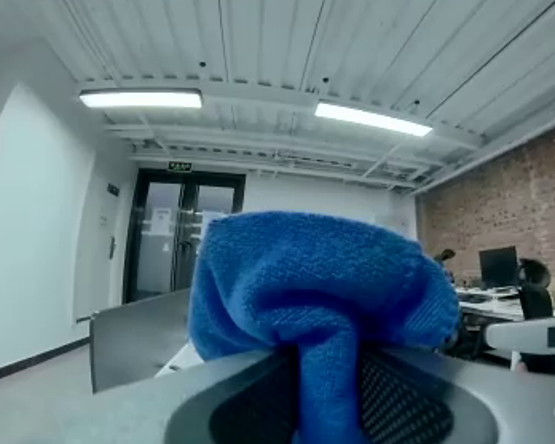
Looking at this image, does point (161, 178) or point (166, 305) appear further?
point (161, 178)

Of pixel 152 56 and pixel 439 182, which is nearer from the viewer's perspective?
pixel 152 56

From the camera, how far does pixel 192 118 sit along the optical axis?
9.619 ft

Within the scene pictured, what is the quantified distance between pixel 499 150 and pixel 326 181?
8.931 ft

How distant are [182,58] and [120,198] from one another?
94.30 inches

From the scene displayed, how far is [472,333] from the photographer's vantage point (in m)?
1.716

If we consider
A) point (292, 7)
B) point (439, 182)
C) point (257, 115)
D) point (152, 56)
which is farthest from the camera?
point (439, 182)

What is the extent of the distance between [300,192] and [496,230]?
9.852ft

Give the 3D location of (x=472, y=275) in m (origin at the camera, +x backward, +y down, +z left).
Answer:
(-2.549, 0.726, -2.591)

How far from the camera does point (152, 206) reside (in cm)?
388.7

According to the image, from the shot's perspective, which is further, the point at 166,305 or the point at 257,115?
the point at 257,115

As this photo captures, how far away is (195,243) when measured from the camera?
381.8cm

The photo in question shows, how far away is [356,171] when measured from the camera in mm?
3828

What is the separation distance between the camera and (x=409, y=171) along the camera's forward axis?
3.725 metres

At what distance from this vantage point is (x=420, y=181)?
12.660ft

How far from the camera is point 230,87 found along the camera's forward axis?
7.419 ft

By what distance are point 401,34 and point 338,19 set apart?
0.512m

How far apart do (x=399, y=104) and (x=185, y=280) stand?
3.779 m

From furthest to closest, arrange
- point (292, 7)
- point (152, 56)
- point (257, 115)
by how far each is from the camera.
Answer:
point (257, 115) → point (152, 56) → point (292, 7)

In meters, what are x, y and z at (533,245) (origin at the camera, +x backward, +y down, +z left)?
(-1.703, 0.240, -2.690)

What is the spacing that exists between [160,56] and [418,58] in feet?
7.630

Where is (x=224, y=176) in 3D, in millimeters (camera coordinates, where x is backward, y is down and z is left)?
(-4085, -768, 912)

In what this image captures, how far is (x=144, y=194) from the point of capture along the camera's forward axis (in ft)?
12.824
